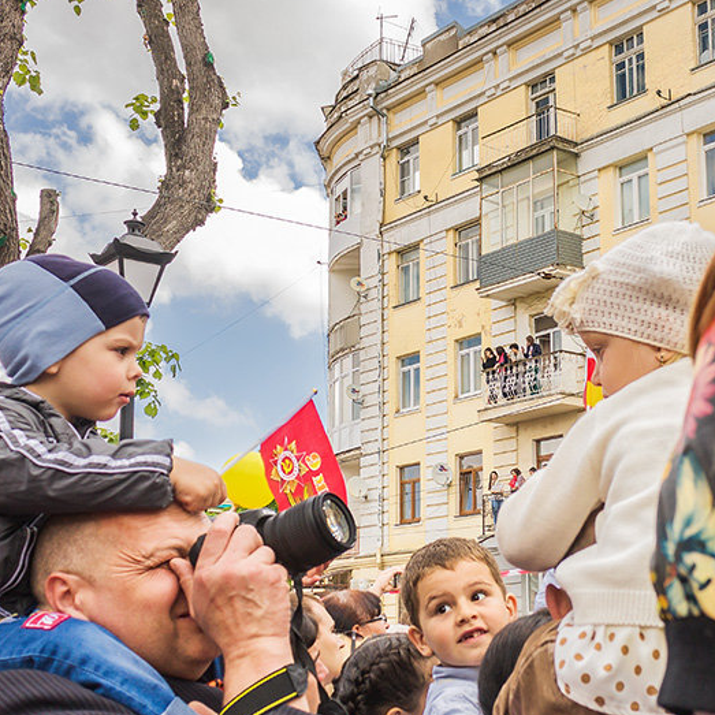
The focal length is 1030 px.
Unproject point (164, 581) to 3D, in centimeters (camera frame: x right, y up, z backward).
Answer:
(-39, -45, -207)

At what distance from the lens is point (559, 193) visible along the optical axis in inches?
892

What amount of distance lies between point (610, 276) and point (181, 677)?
4.08ft

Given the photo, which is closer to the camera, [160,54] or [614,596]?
[614,596]

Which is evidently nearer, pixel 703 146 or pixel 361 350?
pixel 703 146

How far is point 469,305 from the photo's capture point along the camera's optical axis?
24402mm

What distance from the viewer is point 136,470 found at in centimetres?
219

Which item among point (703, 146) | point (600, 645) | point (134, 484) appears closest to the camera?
point (600, 645)

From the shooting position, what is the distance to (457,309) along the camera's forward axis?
2463 centimetres

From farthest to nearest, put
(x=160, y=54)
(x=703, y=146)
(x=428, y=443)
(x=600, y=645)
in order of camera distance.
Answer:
1. (x=428, y=443)
2. (x=703, y=146)
3. (x=160, y=54)
4. (x=600, y=645)

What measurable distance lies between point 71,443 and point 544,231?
68.4ft

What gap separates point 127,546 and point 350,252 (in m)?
26.1

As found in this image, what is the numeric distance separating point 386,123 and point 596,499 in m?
25.7

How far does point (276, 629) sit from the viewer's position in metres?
1.94

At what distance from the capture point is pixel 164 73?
628 cm

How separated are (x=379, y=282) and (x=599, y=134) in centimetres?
708

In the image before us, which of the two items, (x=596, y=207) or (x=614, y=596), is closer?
(x=614, y=596)

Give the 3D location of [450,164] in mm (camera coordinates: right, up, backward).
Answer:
(2286, 4711, -25329)

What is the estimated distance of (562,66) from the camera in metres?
23.1

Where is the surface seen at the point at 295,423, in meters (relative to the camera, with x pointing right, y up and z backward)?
(-0.51, -0.54, -8.51)

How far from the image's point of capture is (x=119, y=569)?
81.7 inches

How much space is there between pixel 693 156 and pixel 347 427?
11.4m

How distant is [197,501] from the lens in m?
2.24
